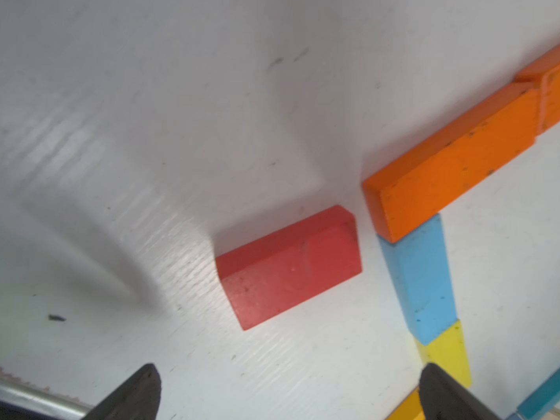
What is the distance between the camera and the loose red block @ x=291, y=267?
About 11 centimetres.

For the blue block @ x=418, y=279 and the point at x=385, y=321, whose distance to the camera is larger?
The point at x=385, y=321.

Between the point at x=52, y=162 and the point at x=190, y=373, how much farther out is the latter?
About 5 centimetres.

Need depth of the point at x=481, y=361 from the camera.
About 23 centimetres.

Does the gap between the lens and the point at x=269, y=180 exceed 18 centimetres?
No.

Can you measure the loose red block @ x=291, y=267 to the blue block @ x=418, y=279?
About 8 centimetres.

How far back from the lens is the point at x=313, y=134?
About 11 centimetres.

